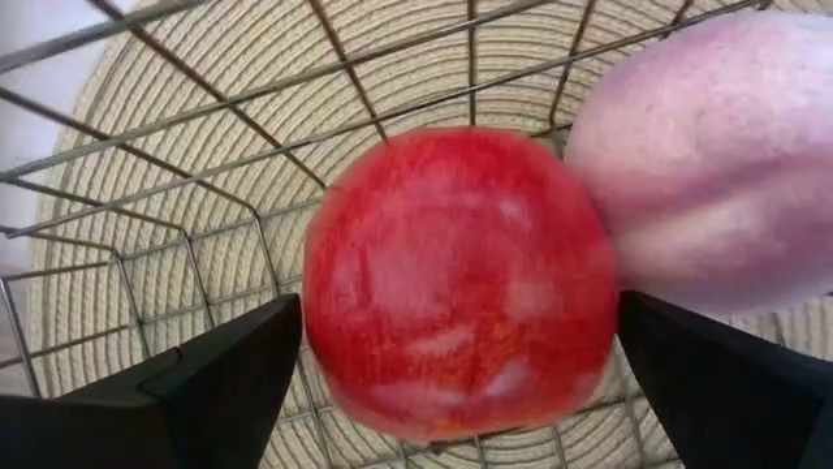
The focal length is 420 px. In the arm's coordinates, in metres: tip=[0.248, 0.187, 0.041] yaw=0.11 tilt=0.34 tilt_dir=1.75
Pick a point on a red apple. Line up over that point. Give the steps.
Red apple: pixel (456, 280)
Spot straight below the gripper: (459, 312)
Error right in the picture ≈ -0.002 m
Error up in the picture ≈ 0.010 m
Picture right, in the arm's axes = (cos(yaw), sin(yaw)) = (cos(0.11), sin(0.11)) = (0.994, 0.110)
Picture up, in the arm's axes = (-sin(yaw), cos(yaw)) = (-0.110, 0.994)
Move = error right × picture right + error up × picture up = -0.002 × (0.994, 0.110) + 0.010 × (-0.110, 0.994) = (-0.003, 0.010) m
Goal = tip + move = (0.248, 0.187) + (-0.003, 0.010) = (0.245, 0.197) m
Length of the move = √((-0.003)² + 0.010²) = 0.010 m
Already lined up (within 0.02 m)? 0.010 < 0.02, so yes
